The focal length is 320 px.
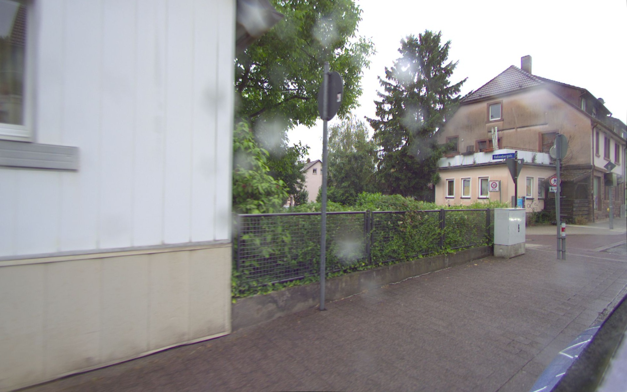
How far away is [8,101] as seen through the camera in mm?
2653

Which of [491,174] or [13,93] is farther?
[491,174]

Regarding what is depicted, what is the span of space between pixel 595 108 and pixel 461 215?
26793 mm

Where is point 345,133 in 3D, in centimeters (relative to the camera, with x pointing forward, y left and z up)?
(4575, -515, 799)

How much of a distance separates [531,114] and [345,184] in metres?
21.1

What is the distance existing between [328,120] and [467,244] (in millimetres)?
4786

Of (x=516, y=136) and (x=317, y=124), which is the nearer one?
(x=317, y=124)

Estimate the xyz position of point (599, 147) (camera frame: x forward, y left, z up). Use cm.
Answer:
(2285, -2047, 302)

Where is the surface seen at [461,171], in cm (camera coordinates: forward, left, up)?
(2364, -1113, 146)

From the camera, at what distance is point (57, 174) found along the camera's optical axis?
8.15 ft

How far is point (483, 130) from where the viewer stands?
88.7ft

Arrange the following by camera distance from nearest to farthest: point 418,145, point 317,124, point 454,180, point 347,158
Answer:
1. point 317,124
2. point 454,180
3. point 418,145
4. point 347,158

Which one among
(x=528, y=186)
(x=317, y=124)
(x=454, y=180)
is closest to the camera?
(x=317, y=124)

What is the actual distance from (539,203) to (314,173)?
4038 cm

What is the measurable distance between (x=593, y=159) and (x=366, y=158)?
2337 cm

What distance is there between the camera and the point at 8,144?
2285 millimetres

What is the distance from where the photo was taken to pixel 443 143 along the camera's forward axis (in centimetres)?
2675

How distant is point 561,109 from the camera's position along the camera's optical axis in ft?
75.0

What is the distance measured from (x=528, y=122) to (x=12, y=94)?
29.3 meters

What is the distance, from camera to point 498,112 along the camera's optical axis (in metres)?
29.4

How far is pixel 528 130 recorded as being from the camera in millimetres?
24440

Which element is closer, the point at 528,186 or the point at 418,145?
the point at 528,186

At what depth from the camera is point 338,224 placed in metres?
4.71
